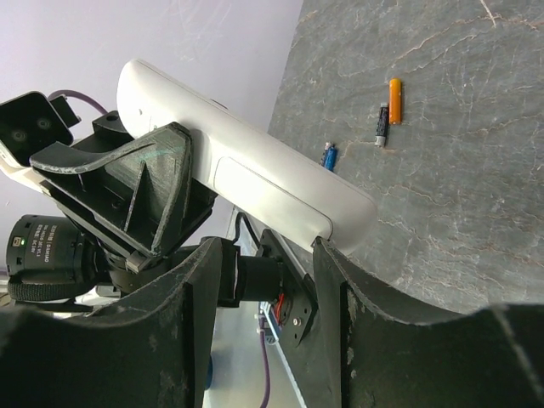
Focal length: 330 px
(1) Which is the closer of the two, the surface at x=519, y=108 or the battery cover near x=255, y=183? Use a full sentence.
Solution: Between the surface at x=519, y=108 and the battery cover near x=255, y=183, the one more in the foreground is the battery cover near x=255, y=183.
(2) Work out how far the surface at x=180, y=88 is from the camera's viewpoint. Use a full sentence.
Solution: The surface at x=180, y=88 has a depth from the camera of 15.4 cm.
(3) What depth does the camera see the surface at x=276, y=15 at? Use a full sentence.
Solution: The surface at x=276, y=15 is at a depth of 60.5 cm.
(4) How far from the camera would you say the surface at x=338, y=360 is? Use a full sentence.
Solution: The depth of the surface at x=338, y=360 is 9.5 cm.
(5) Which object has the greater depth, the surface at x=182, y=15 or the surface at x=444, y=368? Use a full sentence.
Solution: Comparing the surface at x=182, y=15 with the surface at x=444, y=368, the object at greater depth is the surface at x=182, y=15.
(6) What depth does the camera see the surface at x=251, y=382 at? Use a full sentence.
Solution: The camera sees the surface at x=251, y=382 at a depth of 53.7 cm.
